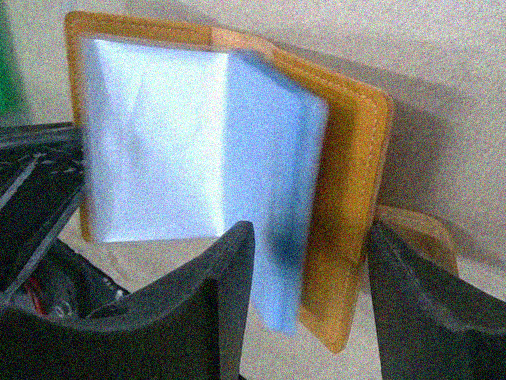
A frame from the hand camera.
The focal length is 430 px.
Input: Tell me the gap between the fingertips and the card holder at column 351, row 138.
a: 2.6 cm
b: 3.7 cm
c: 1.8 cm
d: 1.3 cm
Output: b
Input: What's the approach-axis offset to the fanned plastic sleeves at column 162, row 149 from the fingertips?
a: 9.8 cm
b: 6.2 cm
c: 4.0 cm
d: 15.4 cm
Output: c
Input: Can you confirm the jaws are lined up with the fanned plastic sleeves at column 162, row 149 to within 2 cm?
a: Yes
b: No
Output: b
